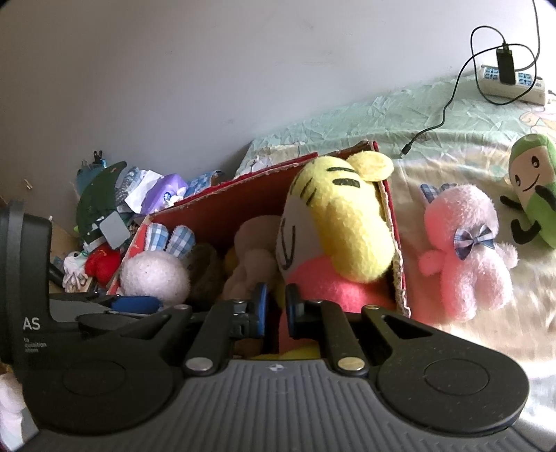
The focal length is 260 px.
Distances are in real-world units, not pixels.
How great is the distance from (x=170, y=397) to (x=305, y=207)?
5.05 inches

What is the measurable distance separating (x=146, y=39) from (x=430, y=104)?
27.60 inches

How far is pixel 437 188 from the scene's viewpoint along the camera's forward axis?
26.7 centimetres

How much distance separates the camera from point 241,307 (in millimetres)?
96

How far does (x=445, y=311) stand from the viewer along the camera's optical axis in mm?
185

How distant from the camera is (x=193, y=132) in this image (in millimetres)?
701

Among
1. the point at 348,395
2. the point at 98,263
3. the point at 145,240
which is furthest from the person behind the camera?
the point at 98,263

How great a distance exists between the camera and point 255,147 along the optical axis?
627 millimetres

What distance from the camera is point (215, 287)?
0.302 metres

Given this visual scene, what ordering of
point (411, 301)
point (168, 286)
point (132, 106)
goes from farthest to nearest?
point (132, 106), point (168, 286), point (411, 301)

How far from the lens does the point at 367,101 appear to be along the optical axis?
0.535 m

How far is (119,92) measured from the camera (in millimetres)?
611

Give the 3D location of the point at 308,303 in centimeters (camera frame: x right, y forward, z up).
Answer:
(1.2, 9.8, -3.0)

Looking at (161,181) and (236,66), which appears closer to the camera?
(236,66)

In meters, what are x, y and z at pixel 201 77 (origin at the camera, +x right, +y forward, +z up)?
(-0.199, 0.570, 0.382)

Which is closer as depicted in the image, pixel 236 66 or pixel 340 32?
pixel 340 32

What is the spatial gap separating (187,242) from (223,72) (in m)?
0.470

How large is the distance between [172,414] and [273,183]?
22.2 cm

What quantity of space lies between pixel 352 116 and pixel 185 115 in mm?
458

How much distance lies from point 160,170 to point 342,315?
89.5cm

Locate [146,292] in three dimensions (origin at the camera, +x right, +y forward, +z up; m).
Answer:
(-0.133, 0.233, -0.068)

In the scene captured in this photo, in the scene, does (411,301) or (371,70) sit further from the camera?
(371,70)

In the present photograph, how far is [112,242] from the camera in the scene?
543 mm
